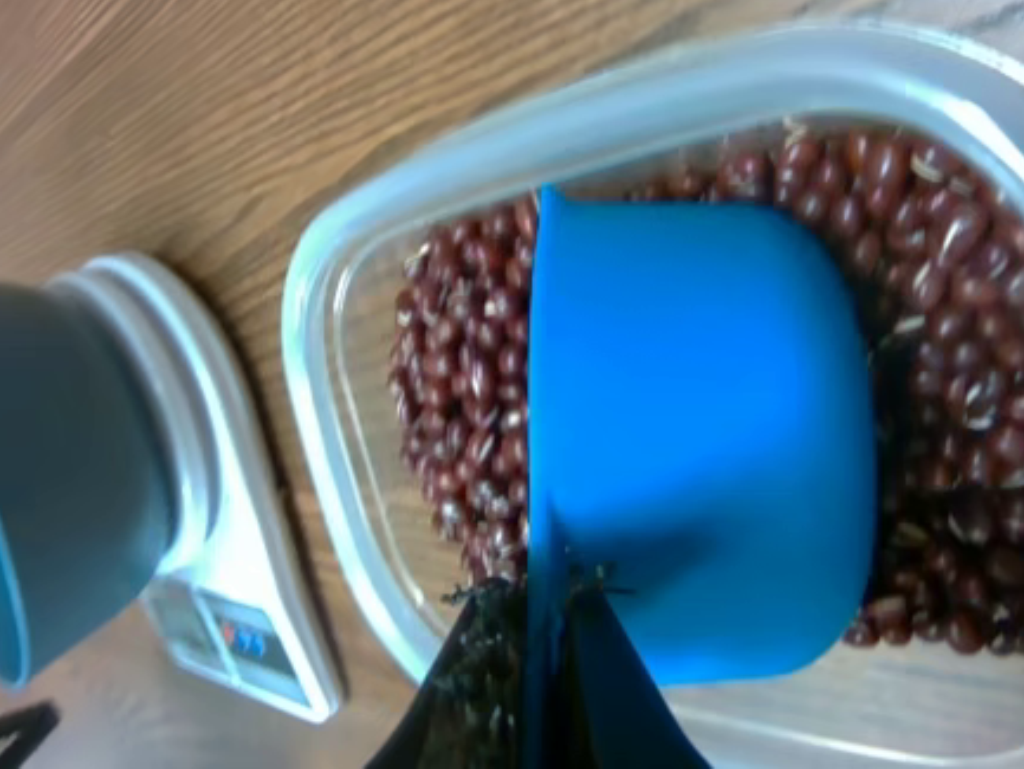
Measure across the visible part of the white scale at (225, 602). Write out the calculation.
Actual size ≈ 22.0 cm
Opposite edges: (119, 256), (259, 701)
Apparent size = √((259 - 119)² + (701 - 256)²) = 467 px
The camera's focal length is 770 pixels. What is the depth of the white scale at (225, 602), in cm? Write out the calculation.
Depth = focal length · actual size / apparent size = 770 · 22.0 / 467 = 36.3 cm
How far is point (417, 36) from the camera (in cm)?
22.4
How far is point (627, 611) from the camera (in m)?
0.10
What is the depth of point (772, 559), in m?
0.11
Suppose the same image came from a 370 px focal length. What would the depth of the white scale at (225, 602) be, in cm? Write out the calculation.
Depth = focal length · actual size / apparent size = 370 · 22.0 / 467 = 17.4 cm
